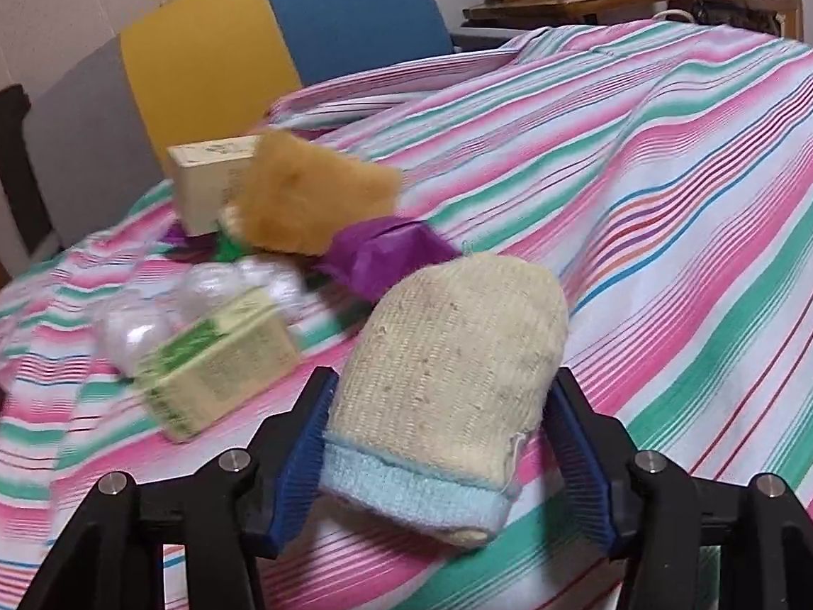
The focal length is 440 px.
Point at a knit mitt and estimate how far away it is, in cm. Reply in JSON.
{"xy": [451, 366], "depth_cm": 9.5}
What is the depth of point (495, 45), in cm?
81.4
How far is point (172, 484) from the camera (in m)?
0.065
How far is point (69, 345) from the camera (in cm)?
25.2
